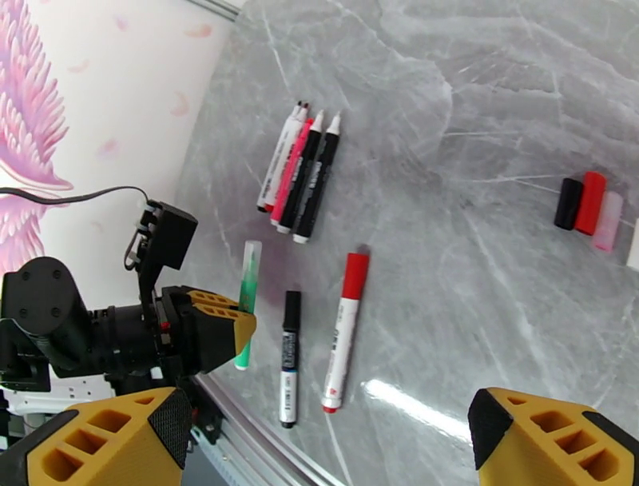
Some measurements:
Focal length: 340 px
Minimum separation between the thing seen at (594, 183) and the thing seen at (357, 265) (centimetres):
17 cm
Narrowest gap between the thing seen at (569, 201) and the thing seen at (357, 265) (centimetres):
15 cm
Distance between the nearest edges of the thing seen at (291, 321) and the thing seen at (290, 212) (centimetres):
6 cm
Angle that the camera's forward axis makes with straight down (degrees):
46°
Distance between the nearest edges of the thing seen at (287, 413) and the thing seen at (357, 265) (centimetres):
5 cm
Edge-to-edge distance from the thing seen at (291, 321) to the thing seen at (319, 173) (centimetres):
5 cm
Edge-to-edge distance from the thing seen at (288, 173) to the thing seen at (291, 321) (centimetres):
7 cm
